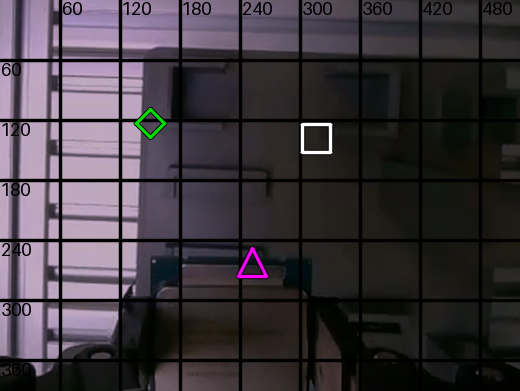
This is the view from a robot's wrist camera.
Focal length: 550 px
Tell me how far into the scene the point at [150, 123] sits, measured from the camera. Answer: Approximately 324 mm.
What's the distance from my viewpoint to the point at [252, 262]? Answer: Approximately 172 mm.
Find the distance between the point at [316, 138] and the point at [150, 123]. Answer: Approximately 100 mm.
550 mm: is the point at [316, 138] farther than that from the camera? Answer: No.
